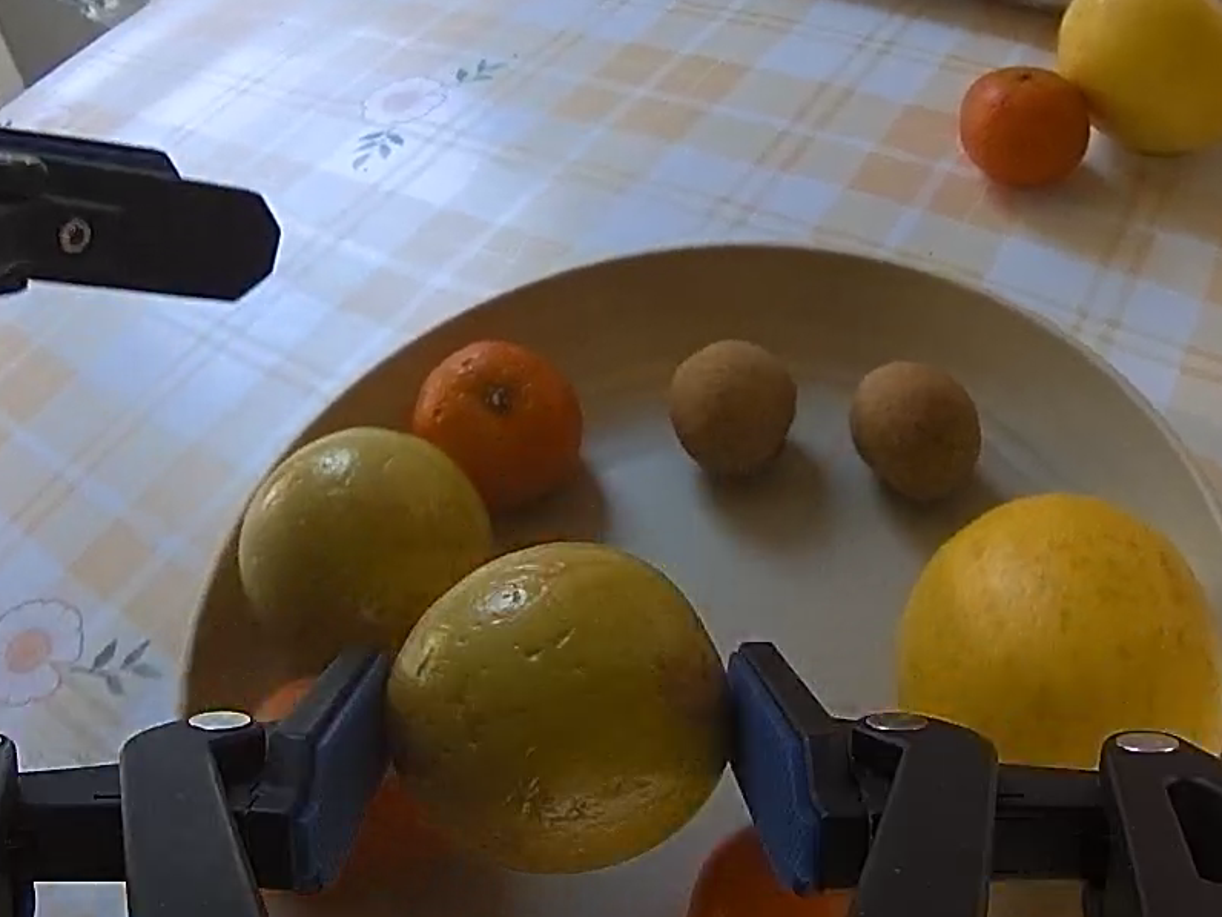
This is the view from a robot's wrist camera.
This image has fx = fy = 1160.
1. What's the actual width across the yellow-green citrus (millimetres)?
roughly 37 millimeters
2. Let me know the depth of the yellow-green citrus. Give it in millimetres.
roughly 119 millimeters
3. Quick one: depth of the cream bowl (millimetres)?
roughly 224 millimeters
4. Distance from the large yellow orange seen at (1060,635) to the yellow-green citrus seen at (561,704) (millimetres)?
roughly 80 millimeters
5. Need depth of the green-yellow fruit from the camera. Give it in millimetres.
roughly 202 millimeters
